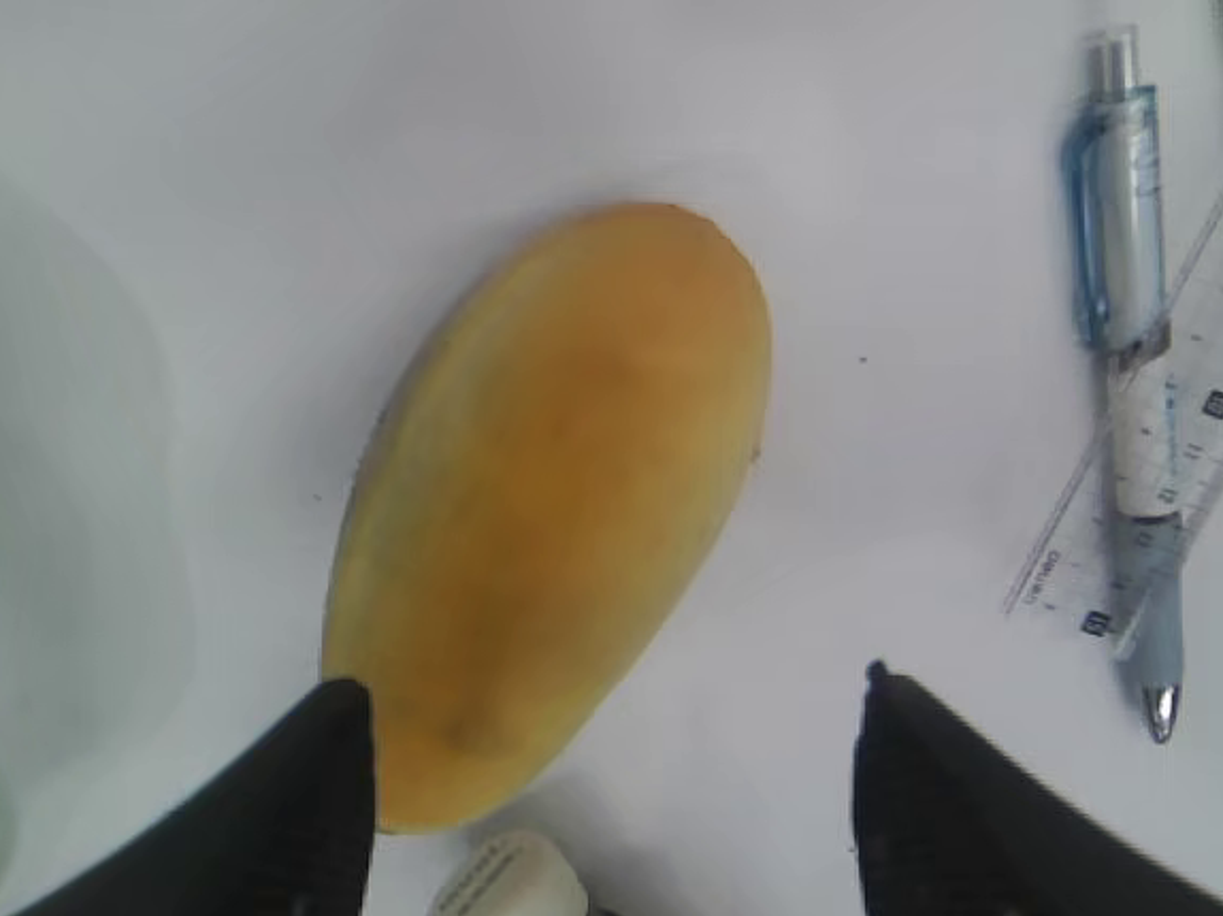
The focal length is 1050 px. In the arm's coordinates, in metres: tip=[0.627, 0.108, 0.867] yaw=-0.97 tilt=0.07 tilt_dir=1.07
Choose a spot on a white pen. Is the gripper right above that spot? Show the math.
White pen: at (1113, 148)
Going straight down, the gripper lands at: (621, 592)
Offset right in the image ≈ 0.088 m
Offset up in the image ≈ 0.067 m
Image right, in the arm's axes = (cos(yaw), sin(yaw)) = (cos(-0.97), sin(-0.97)) = (0.565, -0.825)
Image up, in the arm's axes = (-sin(yaw), cos(yaw)) = (0.825, 0.565)
Move = offset right * image right + offset up * image up = 0.088 * (0.565, -0.825) + 0.067 * (0.825, 0.565) = (0.105, -0.035) m
New position = tip + move = (0.627, 0.108) + (0.105, -0.035) = (0.732, 0.073) m
Length of the move = sqrt(0.105^2 + (-0.035)^2) = 0.111 m
Lined up (within 0.02 m)? 0.111 >= 0.02, so no
